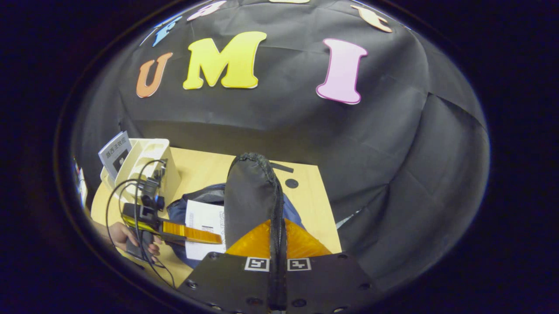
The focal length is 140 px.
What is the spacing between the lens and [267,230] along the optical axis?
0.116m

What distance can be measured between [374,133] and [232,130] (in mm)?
607

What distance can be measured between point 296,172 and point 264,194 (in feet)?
1.652

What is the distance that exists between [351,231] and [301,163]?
642 millimetres

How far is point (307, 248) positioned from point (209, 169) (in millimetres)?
609

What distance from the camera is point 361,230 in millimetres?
711

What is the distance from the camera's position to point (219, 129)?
576 mm

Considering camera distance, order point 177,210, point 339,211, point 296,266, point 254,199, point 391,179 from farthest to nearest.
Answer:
point 339,211 > point 391,179 > point 177,210 > point 254,199 > point 296,266

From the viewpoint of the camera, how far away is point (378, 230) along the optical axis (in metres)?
0.582

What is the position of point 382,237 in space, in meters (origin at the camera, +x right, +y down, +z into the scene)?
(0.562, 0.403, 0.530)

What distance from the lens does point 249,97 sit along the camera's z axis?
47.7 cm

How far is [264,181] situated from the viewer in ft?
0.544

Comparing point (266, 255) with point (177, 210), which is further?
point (177, 210)

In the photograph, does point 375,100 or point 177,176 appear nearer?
point 375,100

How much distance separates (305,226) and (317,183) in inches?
9.69

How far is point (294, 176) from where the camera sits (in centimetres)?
62.9

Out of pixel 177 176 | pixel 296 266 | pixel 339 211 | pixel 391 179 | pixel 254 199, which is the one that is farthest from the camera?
pixel 339 211

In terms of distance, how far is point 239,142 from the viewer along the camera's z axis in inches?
24.65

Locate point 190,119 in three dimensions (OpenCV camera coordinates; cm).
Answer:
(-40.6, -27.2, 55.0)

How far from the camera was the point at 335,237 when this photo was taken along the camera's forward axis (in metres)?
0.387

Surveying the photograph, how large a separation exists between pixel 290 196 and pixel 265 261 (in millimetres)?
471

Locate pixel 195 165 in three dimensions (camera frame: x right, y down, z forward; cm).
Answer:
(-38.5, -3.0, 60.7)

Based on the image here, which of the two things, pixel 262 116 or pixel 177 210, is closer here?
pixel 177 210
